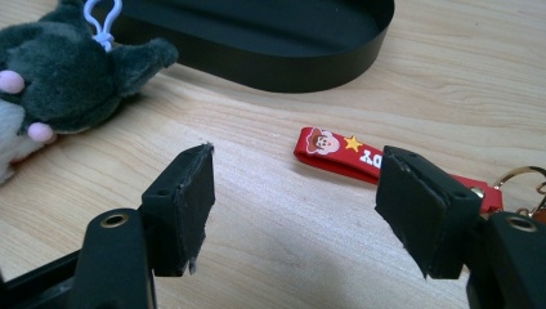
<question>Does point [483, 229] or point [264, 49] sit farther from the camera?</question>
<answer>Point [264, 49]</answer>
<question>Tell me the distance from the viewpoint to point [484, 85].</question>
<answer>20.0 centimetres</answer>
<question>Depth reading at point [205, 129]?</question>
<answer>17.4 centimetres</answer>
